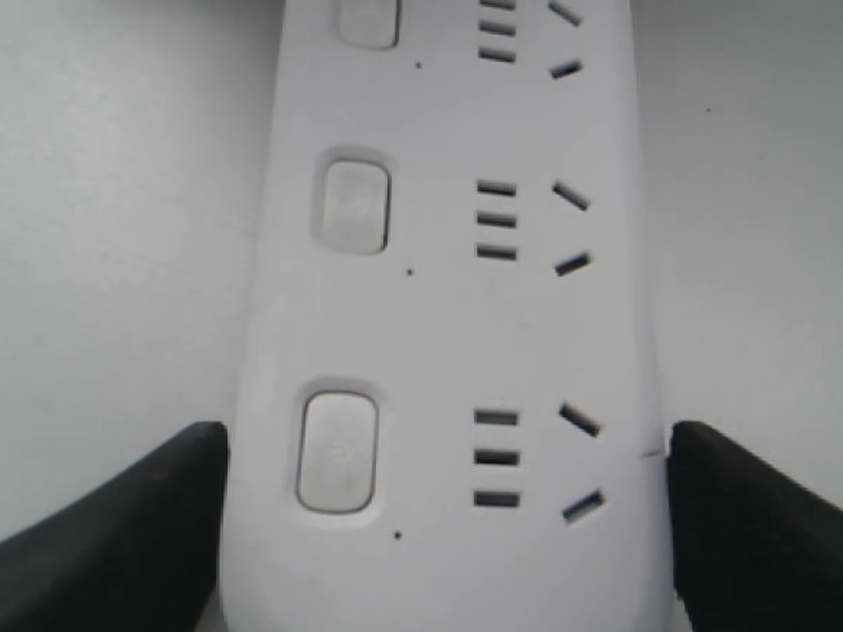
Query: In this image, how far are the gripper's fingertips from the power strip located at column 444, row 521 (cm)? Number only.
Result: 1.2
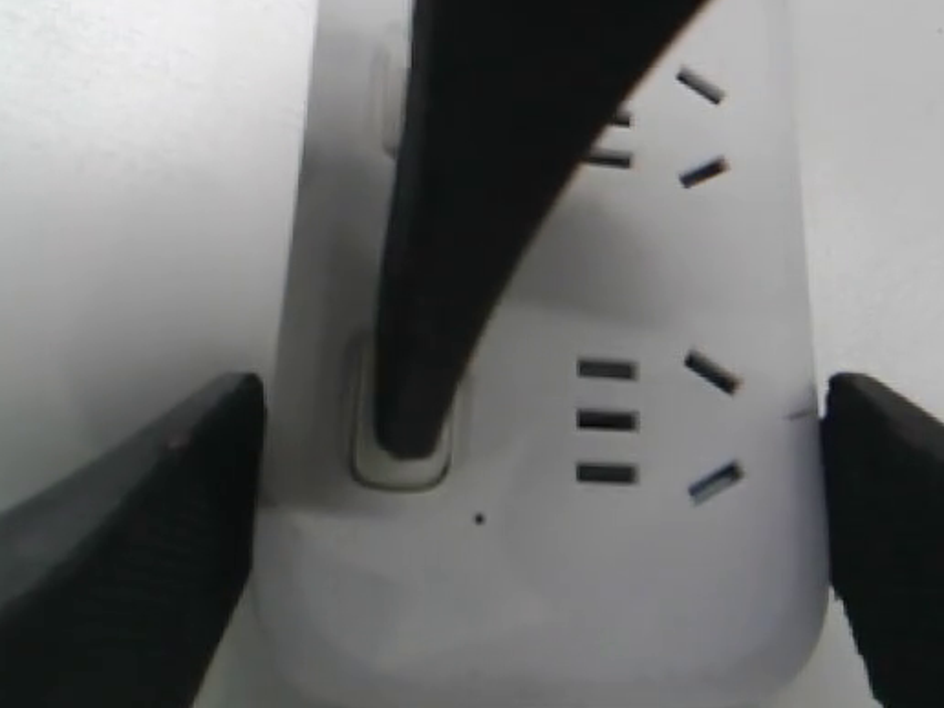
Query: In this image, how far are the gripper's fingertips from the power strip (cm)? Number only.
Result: 1.5
